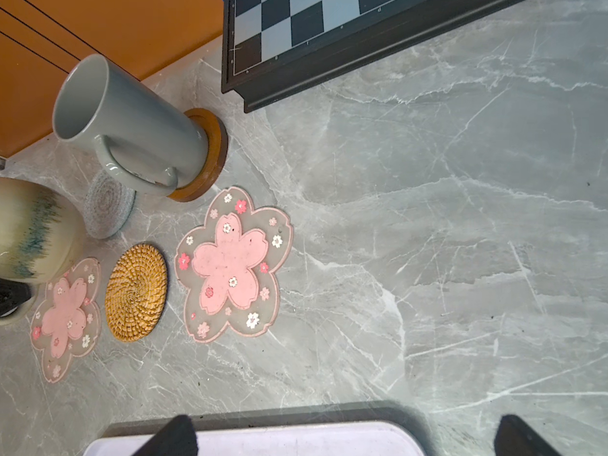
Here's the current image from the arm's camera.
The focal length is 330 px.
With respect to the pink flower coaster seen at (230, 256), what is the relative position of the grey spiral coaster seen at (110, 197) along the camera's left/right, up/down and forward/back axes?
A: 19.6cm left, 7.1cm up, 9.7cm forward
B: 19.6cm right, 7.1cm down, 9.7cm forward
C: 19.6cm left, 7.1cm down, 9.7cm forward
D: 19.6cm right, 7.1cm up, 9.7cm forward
A: 19.6cm left, 7.1cm up, 9.7cm forward
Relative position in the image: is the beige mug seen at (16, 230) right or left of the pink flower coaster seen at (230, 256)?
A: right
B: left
B: left
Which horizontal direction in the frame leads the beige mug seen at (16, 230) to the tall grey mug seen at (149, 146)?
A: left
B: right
B: right
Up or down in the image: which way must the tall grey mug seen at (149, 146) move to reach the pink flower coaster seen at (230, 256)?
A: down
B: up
A: down
